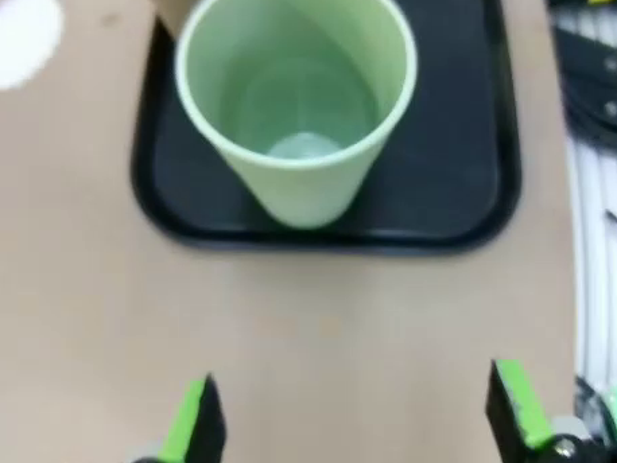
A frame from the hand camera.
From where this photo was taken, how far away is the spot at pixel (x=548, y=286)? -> 31.0 centimeters
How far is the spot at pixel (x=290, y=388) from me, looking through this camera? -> 30.4 centimeters
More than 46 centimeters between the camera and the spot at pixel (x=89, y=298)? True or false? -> false
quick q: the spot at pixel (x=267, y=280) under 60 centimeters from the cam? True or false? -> true
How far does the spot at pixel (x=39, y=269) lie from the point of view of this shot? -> 31.8 centimeters
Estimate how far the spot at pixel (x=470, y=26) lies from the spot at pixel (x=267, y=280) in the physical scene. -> 24.3 centimeters
